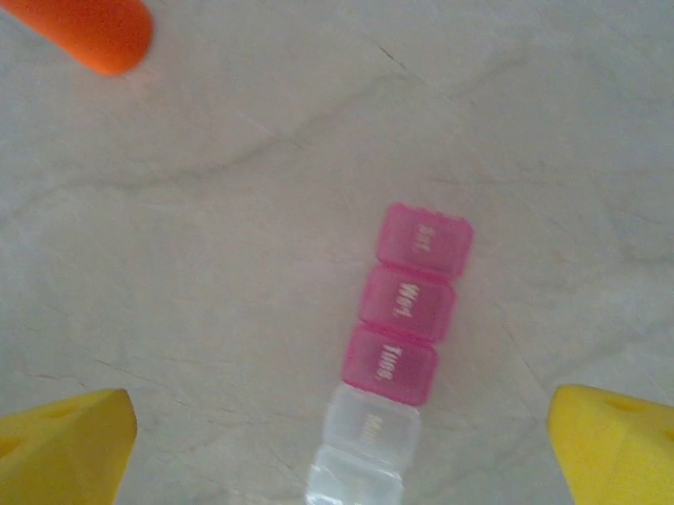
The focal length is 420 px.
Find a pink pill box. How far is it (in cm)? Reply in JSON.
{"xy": [424, 241], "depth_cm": 18.5}
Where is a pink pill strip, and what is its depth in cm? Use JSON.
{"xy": [373, 421], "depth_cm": 18.2}
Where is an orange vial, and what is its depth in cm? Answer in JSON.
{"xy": [106, 34], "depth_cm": 23.0}
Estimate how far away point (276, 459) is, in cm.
21.3
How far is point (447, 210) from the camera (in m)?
0.207
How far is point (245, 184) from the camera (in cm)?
23.3
